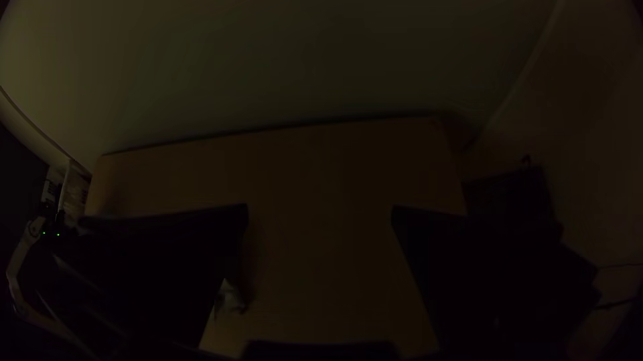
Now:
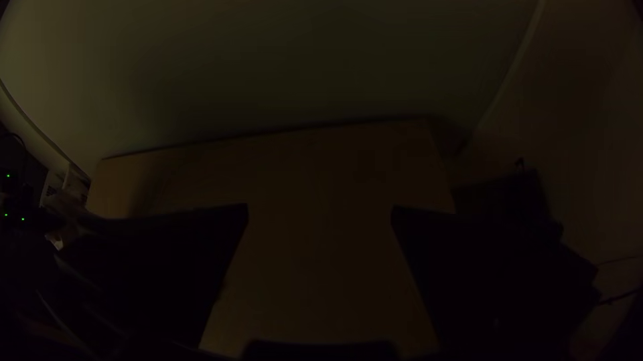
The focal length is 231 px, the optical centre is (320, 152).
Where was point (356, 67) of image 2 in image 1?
[369, 60]
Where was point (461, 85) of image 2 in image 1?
[476, 81]
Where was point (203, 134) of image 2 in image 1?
[205, 128]
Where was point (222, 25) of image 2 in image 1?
[223, 15]
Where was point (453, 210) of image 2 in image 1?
[465, 213]
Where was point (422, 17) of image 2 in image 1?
[440, 10]
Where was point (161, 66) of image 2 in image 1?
[159, 60]
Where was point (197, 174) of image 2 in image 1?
[200, 171]
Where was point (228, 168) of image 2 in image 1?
[232, 165]
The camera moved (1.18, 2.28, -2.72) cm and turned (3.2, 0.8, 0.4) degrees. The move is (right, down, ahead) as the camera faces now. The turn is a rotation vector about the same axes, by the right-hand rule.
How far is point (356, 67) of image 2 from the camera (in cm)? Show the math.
In image 1: (369, 60)
Lens distortion: too large to triangulate
Depth ≈ 45.1 cm
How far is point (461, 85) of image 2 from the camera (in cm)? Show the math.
In image 1: (476, 81)
Lens distortion: too large to triangulate
Depth ≈ 50.6 cm
